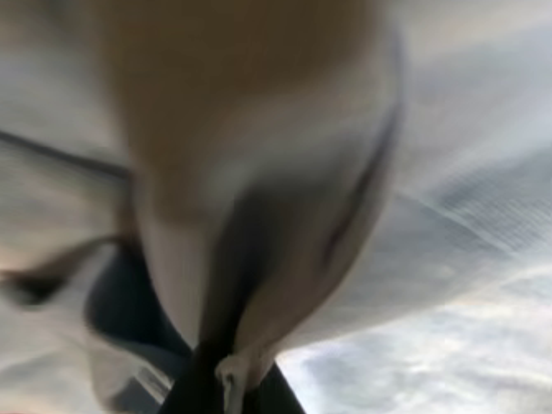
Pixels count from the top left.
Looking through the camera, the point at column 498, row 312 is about 0.118 m away.
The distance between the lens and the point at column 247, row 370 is 0.084 m.
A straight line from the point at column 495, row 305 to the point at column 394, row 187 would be 0.038 m long.
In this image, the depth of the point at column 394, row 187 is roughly 0.100 m.
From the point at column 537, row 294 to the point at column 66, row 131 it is 0.098 m.
